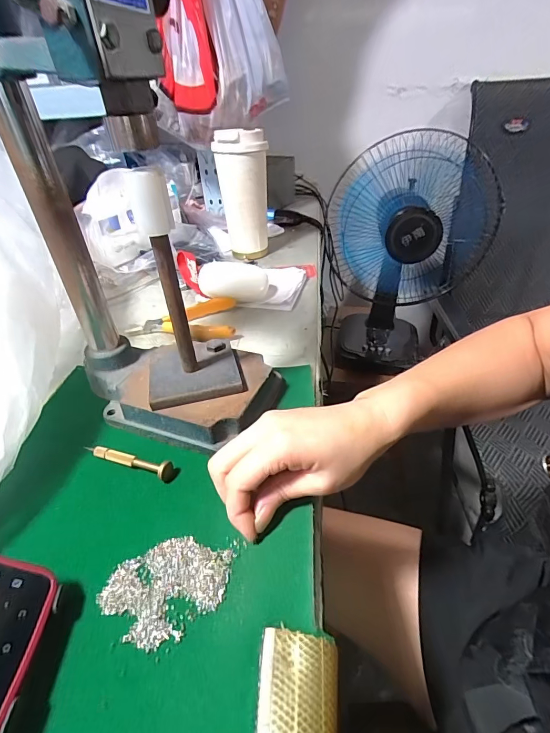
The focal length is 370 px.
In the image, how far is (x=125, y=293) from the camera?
1.948 ft

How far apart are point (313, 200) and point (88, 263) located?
0.766 metres

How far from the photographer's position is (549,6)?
3.291 feet

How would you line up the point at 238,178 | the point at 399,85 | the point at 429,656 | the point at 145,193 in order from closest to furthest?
the point at 145,193 → the point at 429,656 → the point at 238,178 → the point at 399,85

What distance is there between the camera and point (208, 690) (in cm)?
19.5

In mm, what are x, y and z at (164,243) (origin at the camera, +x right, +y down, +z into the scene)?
(-80, -89, 272)

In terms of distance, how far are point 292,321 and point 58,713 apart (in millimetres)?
401

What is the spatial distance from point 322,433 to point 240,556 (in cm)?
9.9

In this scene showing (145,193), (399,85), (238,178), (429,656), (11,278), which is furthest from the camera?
(399,85)

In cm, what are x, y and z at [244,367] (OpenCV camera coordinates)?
(-2.9, 0.1, 35.9)

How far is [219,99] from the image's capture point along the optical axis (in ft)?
2.025

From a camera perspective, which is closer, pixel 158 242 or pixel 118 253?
pixel 158 242

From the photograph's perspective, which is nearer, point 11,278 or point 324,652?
point 324,652

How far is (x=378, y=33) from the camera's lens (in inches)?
36.26

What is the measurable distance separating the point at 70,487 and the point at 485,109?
1189 mm

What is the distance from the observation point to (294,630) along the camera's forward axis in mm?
211

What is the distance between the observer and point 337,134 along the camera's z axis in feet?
3.495

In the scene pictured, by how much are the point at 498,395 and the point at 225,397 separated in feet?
0.778

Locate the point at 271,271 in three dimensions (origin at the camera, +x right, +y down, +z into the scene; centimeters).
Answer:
(-0.5, -14.6, 57.6)

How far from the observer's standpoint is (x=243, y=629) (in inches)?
8.47

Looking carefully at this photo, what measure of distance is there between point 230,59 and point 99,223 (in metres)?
0.333

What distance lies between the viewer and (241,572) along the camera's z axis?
0.791 feet
